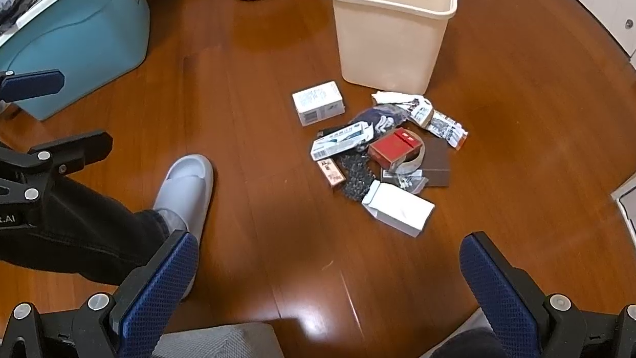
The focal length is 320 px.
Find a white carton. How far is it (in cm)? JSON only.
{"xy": [400, 207], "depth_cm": 50.3}
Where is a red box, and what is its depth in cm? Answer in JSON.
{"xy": [395, 146], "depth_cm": 52.9}
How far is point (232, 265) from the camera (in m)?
0.51
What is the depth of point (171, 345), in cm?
26.9
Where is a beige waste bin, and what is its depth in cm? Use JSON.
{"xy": [393, 19], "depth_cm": 50.3}
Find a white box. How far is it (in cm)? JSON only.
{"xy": [319, 102], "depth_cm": 61.6}
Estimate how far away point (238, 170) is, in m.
0.61
